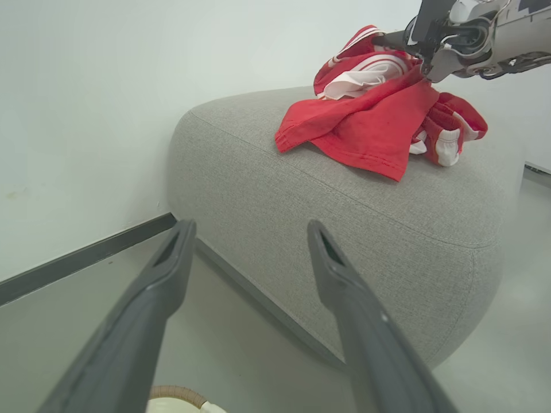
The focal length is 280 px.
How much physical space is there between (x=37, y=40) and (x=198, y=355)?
0.557 m

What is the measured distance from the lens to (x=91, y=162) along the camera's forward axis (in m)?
0.502

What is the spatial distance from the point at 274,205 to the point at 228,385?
0.317 meters

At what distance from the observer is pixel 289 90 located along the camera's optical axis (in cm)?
65.9

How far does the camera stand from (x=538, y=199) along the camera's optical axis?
1171 millimetres

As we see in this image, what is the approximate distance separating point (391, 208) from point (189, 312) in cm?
42.3

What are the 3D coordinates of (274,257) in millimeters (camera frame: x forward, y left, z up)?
(432, 1, -79)

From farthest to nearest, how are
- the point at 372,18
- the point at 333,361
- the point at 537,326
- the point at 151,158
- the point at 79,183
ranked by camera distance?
1. the point at 372,18
2. the point at 537,326
3. the point at 151,158
4. the point at 79,183
5. the point at 333,361

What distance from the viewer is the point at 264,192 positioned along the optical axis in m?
0.413

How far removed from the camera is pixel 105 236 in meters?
0.615

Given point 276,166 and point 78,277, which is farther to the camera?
point 78,277

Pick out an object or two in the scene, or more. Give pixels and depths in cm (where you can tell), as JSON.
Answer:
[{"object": "seat", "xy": [340, 240]}, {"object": "clothing", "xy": [369, 120], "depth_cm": 36.8}]

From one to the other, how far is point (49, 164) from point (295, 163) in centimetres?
42.5

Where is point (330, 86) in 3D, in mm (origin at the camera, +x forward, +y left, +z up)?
(423, -81, 176)

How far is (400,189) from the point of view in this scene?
0.363 metres

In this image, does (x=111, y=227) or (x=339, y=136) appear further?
(x=111, y=227)

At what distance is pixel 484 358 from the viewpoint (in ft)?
1.876

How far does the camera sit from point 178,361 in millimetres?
459
